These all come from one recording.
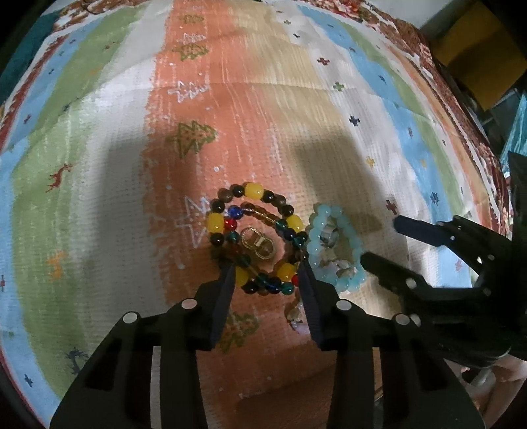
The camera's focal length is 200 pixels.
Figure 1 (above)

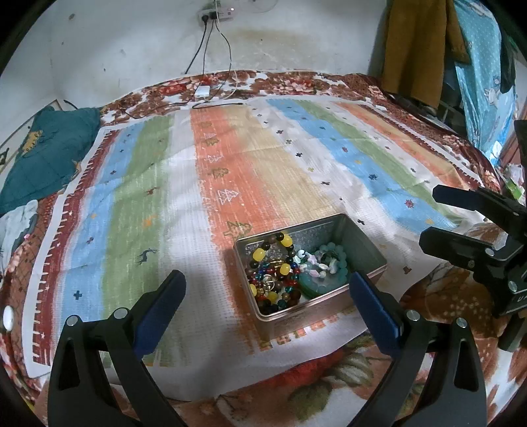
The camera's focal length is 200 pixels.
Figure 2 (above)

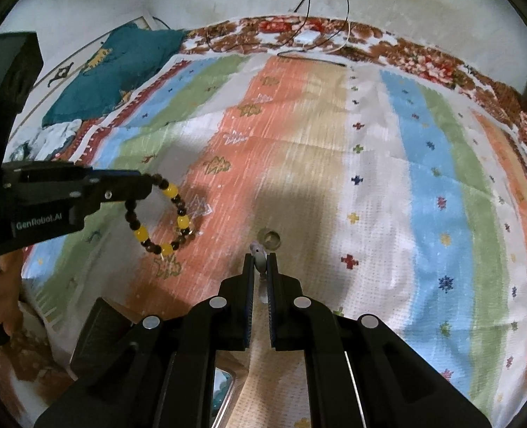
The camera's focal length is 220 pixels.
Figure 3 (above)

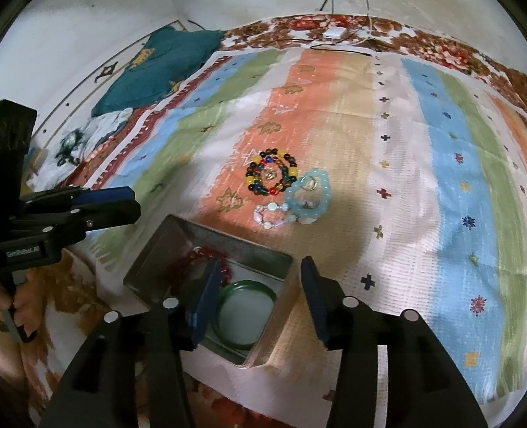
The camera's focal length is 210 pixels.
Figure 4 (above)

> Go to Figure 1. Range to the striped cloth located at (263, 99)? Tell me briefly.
Roughly 182 mm from the viewpoint.
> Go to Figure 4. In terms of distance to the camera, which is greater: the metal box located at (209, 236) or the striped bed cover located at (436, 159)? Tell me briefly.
The striped bed cover, by depth.
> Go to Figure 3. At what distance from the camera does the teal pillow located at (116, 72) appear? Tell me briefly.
It's roughly 462 mm from the lens.
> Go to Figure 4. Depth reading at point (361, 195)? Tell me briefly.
I'd estimate 235 mm.
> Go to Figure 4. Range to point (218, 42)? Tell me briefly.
The depth is 718 mm.
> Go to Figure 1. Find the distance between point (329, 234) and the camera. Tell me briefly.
It's 165 mm away.
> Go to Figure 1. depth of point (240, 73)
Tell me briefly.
About 185 mm from the camera.
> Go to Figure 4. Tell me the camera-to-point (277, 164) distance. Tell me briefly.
Maybe 293 mm.
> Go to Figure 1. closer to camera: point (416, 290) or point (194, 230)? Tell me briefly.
Point (416, 290) is closer.
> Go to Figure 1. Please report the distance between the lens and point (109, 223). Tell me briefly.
About 117 mm.
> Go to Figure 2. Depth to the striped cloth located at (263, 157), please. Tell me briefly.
About 437 mm.
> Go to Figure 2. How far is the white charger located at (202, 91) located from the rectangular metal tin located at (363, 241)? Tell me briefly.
Close to 945 mm.
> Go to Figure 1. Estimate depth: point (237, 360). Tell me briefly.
The camera is 122 mm from point (237, 360).
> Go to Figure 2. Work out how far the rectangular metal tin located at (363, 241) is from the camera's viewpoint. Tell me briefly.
212 mm.
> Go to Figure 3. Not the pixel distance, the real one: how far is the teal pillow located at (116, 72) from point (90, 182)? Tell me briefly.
687 mm or so.
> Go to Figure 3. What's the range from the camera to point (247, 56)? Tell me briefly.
Around 530 mm.
